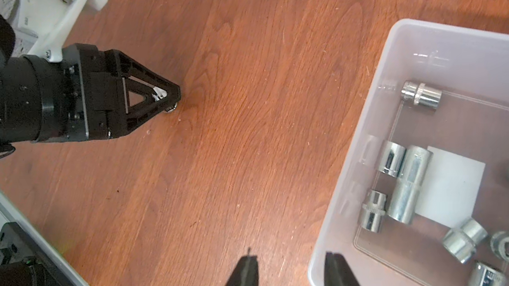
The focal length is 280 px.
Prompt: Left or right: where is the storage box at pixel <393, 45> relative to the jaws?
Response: Right.

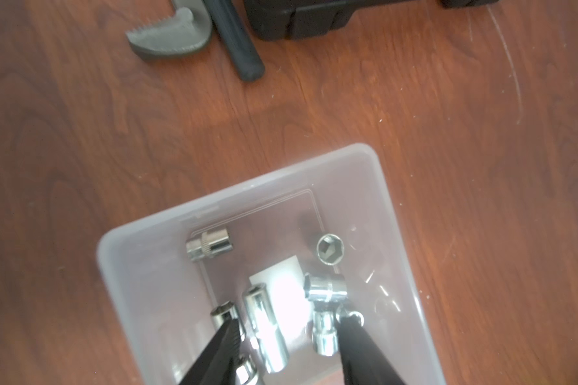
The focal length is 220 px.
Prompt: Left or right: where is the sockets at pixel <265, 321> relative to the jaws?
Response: Left.

